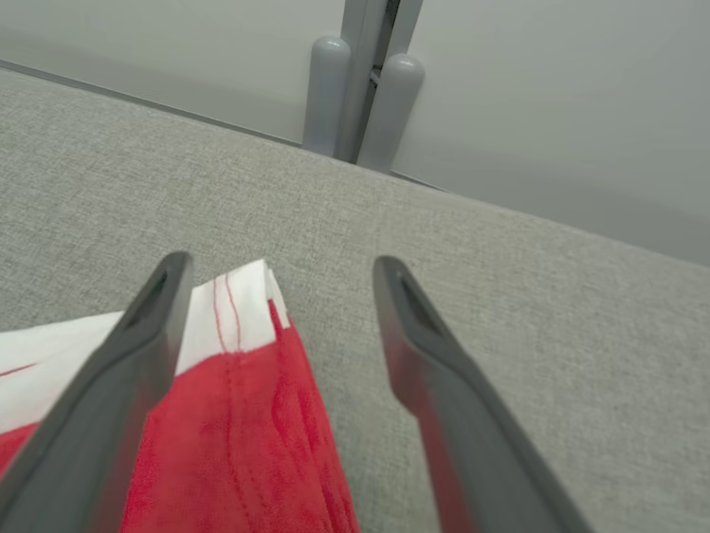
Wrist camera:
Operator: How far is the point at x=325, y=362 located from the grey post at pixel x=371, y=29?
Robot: ~337 mm
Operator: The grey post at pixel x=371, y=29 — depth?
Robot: ~402 mm
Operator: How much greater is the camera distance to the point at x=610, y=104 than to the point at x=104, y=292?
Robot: ~258 mm
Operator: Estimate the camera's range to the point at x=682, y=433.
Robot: ~187 mm
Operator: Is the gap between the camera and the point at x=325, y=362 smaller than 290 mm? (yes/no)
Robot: yes
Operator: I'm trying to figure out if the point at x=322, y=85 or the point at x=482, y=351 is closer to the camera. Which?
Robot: the point at x=482, y=351
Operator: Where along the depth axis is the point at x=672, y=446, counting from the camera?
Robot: ~183 mm
